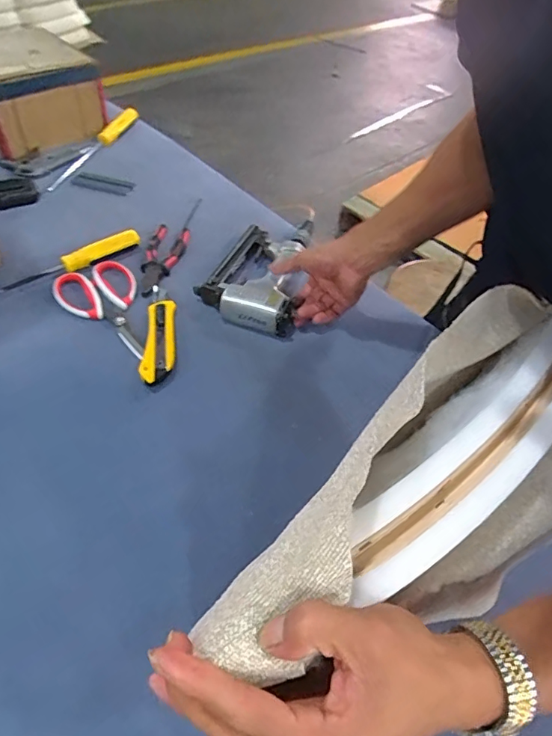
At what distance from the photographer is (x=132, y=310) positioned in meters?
0.644

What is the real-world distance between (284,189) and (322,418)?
2012mm

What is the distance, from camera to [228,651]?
23.3 centimetres

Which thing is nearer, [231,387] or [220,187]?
[231,387]

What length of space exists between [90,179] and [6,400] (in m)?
0.468

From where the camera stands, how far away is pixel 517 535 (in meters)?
0.326

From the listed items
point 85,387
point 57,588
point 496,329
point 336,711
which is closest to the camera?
point 336,711

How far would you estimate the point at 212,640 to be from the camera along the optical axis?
237 millimetres

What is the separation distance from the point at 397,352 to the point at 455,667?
45.6 centimetres

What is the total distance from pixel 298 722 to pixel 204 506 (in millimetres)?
283

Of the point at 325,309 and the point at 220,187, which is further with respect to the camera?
the point at 220,187

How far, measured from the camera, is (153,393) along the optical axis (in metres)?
0.562

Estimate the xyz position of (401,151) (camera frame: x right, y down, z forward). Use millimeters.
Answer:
(666, -1151, 2585)

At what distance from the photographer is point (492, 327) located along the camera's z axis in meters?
0.375

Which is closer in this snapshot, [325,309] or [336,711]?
[336,711]

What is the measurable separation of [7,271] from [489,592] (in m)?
0.667

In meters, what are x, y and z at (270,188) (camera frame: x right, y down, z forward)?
(-0.027, -0.875, 2.375)

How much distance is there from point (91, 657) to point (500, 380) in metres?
0.389

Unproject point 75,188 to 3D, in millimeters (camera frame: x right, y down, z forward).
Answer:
(-340, -305, 826)

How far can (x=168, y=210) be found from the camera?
804 millimetres

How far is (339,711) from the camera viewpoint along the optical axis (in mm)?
220

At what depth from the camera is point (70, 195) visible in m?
0.812

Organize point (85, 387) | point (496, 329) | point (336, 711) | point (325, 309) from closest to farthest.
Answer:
point (336, 711), point (496, 329), point (85, 387), point (325, 309)
